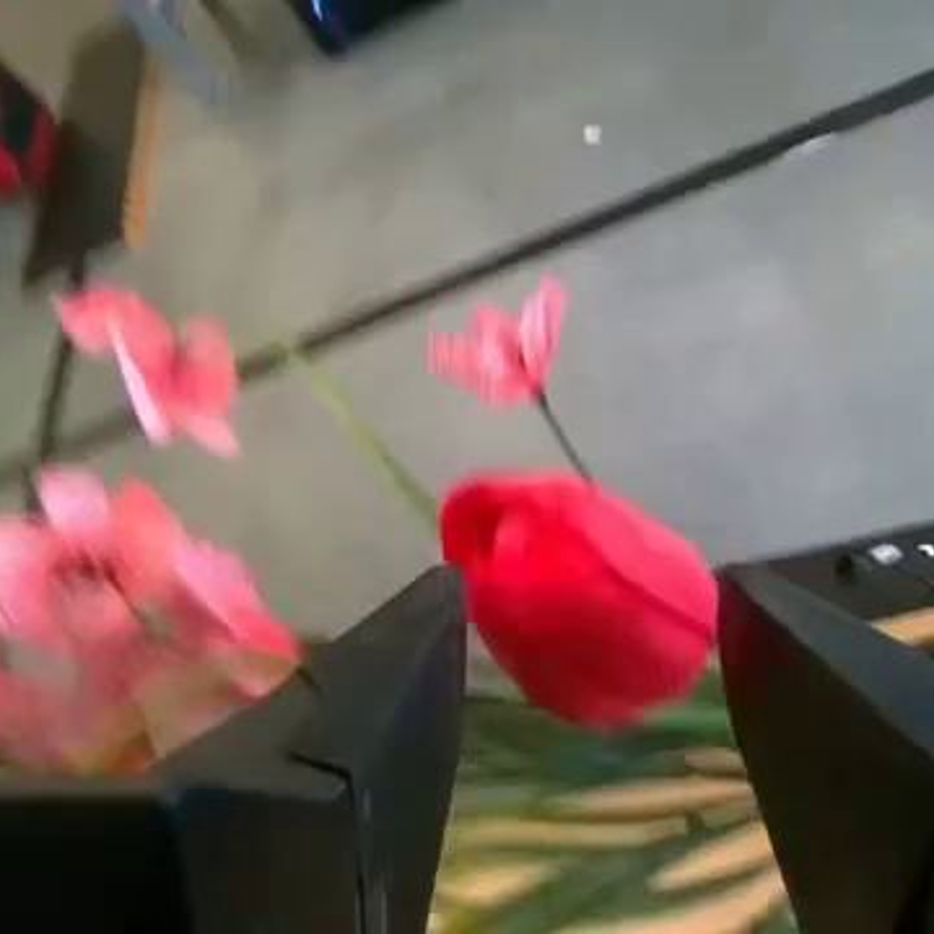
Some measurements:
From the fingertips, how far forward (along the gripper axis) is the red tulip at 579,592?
0.7 cm

